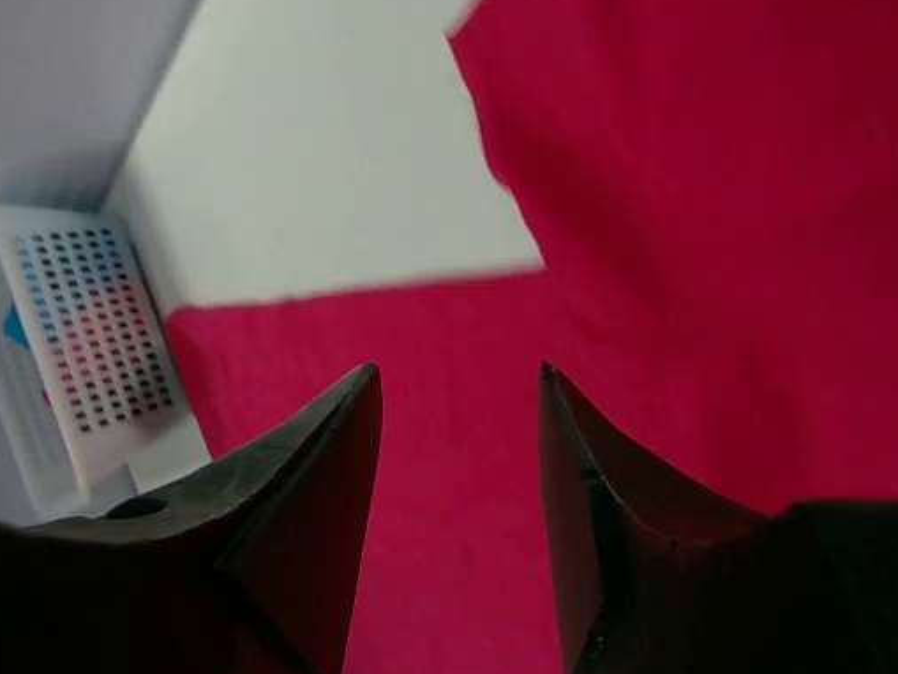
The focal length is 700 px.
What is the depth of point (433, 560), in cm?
36.8
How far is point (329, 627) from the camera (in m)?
0.102
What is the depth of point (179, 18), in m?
0.412
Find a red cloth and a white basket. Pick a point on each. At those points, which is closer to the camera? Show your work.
Red cloth: at (752, 87), depth ~ 18.4 cm
White basket: at (92, 404), depth ~ 52.8 cm
Compare the depths: 18.4 < 52.8
Answer: red cloth
